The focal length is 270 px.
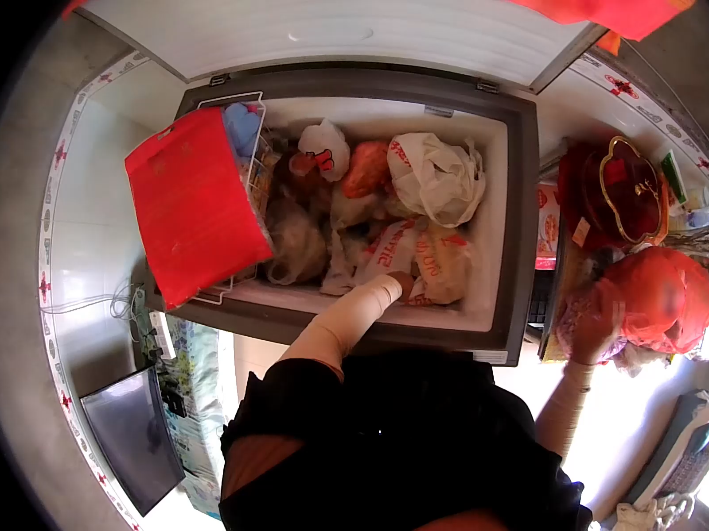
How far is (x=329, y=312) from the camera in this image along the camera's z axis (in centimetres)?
38.7

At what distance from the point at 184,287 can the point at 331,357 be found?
38.4 centimetres

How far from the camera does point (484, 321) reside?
1.606ft

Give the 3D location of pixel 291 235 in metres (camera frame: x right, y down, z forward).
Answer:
(-0.170, -0.080, 0.716)

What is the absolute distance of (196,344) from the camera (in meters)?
0.944

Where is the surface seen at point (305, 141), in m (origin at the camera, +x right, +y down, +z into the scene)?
(-0.120, -0.283, 0.576)

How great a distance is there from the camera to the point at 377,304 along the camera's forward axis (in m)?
0.422

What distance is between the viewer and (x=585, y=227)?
0.506 m

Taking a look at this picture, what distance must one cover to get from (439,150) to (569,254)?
1.414 feet

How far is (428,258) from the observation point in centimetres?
61.6

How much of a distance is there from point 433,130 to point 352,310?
0.455m

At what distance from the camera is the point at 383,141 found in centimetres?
61.3

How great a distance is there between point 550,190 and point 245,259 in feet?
3.319

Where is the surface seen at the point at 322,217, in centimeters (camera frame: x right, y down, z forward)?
(-10.6, -15.7, 87.8)

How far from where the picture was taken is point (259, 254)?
1.669 ft

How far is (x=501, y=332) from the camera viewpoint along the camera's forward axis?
42.8 centimetres

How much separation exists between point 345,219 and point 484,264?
40.8cm

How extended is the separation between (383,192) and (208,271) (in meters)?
0.487
